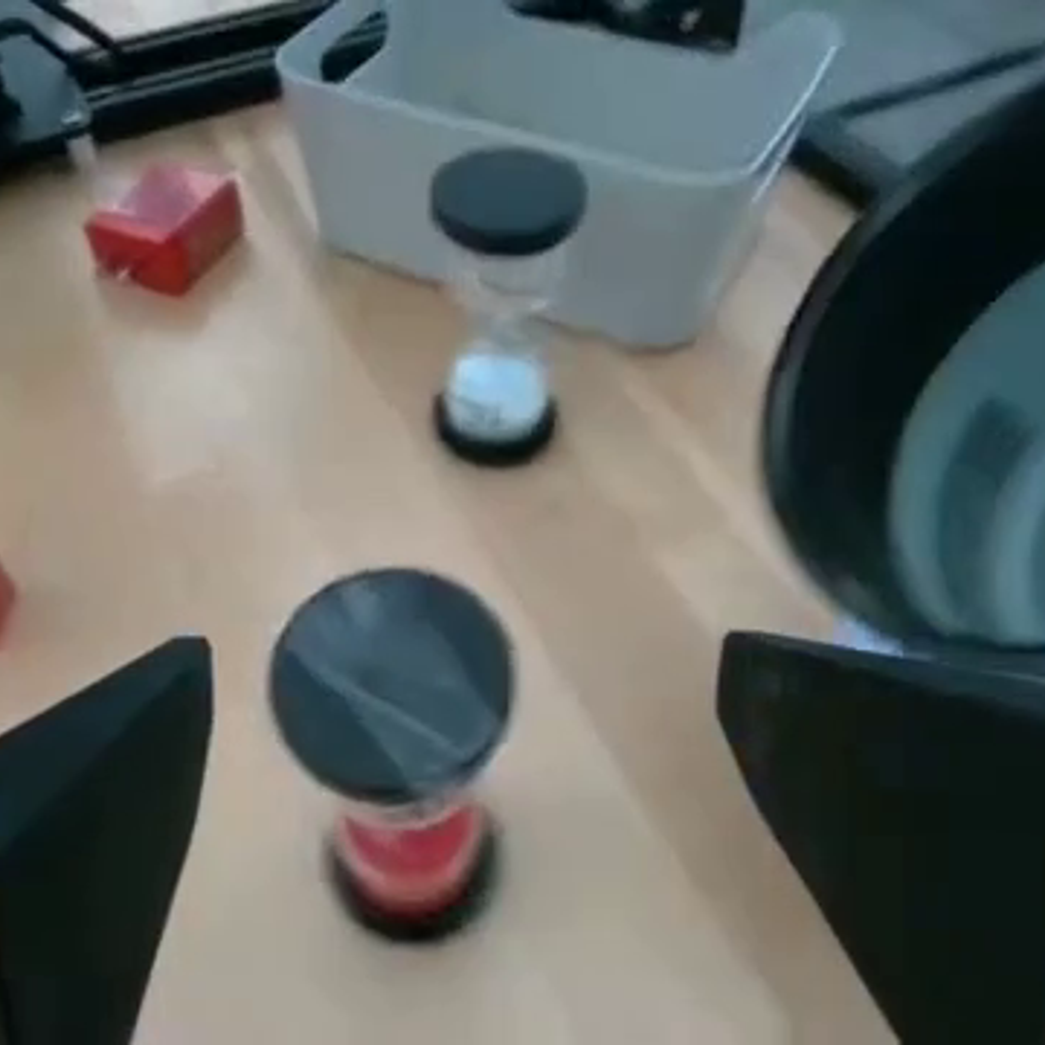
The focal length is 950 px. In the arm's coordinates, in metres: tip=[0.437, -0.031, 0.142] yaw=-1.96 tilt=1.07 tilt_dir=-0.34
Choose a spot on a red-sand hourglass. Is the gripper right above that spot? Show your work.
Red-sand hourglass: at (393, 747)
Going straight down, the gripper lands at: (485, 1021)
Error right in the picture ≈ -0.014 m
Error up in the picture ≈ 0.022 m
Picture right, in the arm's axes = (cos(yaw), sin(yaw)) = (cos(-1.96), sin(-1.96)) = (-0.379, -0.925)
Picture up, in the arm's axes = (-sin(yaw), cos(yaw)) = (0.925, -0.379)
Move = error right × picture right + error up × picture up = -0.014 × (-0.379, -0.925) + 0.022 × (0.925, -0.379) = (0.026, 0.005) m
Target = tip + move = (0.437, -0.031) + (0.026, 0.005) = (0.463, -0.026) m
Length of the move = √(0.026² + 0.005²) = 0.026 m
Lined up (within 0.02 m)? 0.026 ≥ 0.02, so no
